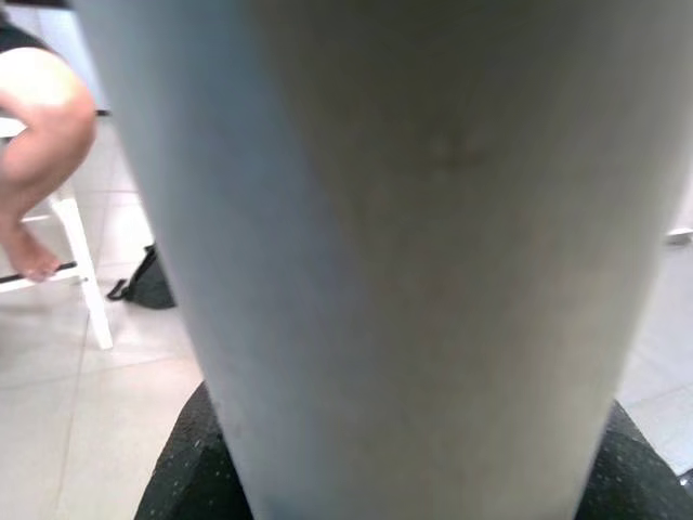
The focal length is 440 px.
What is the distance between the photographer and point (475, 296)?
0.048 m

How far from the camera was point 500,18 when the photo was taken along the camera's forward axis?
38mm

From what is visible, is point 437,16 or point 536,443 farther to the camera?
point 536,443

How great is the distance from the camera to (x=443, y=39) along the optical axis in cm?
3.9

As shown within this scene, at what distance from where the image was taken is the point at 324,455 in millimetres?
59

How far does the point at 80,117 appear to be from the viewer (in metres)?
0.876

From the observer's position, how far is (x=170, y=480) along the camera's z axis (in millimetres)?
62

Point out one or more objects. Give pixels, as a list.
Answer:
- white stool (80, 271)

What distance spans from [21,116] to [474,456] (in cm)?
104.9

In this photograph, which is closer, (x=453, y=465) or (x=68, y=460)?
(x=453, y=465)

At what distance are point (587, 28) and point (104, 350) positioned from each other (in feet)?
4.384

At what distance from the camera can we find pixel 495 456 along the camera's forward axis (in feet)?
0.189

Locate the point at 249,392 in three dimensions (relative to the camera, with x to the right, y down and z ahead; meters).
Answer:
(-0.013, 0.018, 0.060)

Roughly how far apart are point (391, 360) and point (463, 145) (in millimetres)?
25

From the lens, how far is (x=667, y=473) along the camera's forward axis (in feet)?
0.214

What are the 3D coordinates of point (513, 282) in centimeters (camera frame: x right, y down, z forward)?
(1.8, 0.2, 4.8)
